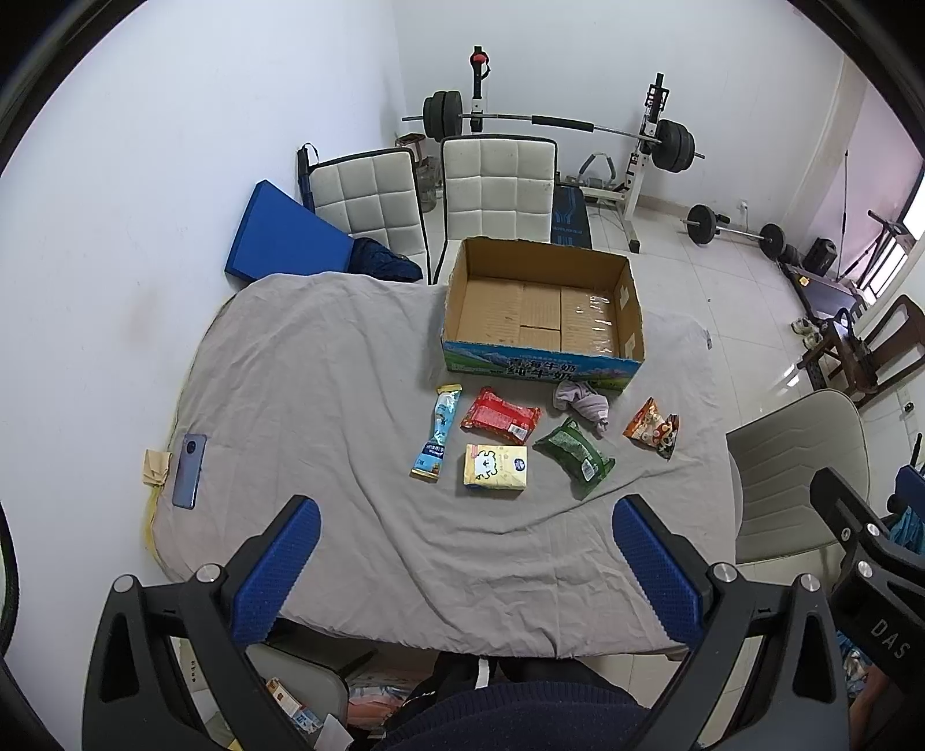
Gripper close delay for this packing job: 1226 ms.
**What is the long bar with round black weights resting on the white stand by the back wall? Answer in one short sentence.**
It is a barbell on a rack.

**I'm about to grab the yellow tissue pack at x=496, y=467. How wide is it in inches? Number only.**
2.2

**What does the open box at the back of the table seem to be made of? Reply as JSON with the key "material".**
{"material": "cardboard"}

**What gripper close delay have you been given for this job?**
1226 ms

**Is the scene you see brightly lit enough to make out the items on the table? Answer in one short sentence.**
Yes, the room is well lit and the tabletop items are easy to make out.

